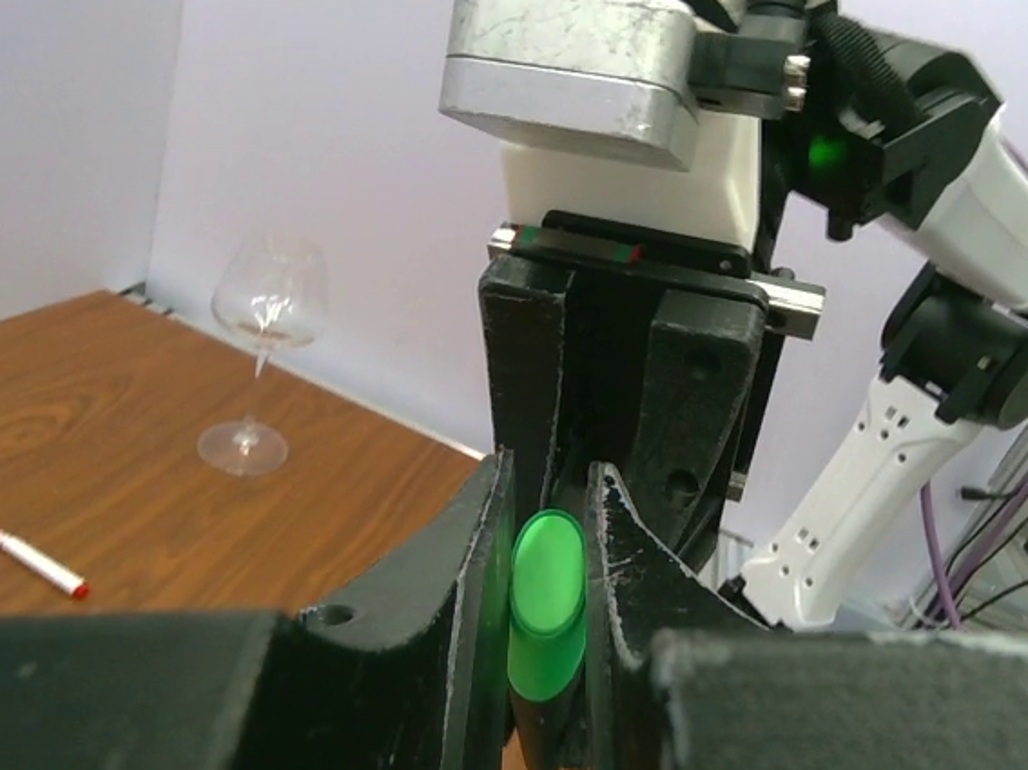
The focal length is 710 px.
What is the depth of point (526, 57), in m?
0.114
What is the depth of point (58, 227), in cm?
74.3
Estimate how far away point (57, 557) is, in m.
0.486
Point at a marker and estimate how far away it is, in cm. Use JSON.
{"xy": [38, 562], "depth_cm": 47.3}
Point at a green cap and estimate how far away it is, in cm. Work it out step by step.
Location: (550, 631)
Endpoints: (545, 700), (553, 510)
Apparent size = √((553 - 545)² + (700 - 510)²) = 190 px
True size ≈ 3.6 cm
Depth = focal length · true size / apparent size = 710 · 3.6 / 190 = 13.5 cm
